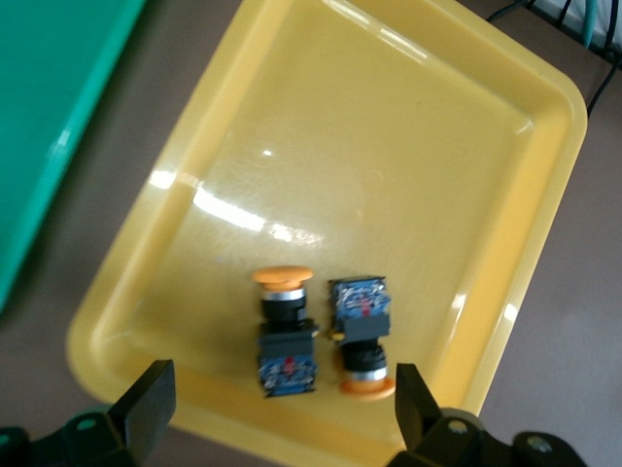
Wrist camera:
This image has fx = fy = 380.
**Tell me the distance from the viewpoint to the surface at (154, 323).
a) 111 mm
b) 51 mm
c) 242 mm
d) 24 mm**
c) 242 mm

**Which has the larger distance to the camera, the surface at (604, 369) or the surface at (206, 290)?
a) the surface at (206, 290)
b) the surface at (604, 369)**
b) the surface at (604, 369)

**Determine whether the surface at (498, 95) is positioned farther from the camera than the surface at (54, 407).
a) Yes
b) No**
a) Yes

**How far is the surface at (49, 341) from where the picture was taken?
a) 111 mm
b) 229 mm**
b) 229 mm

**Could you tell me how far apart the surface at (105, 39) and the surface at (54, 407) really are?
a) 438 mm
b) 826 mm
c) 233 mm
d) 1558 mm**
c) 233 mm

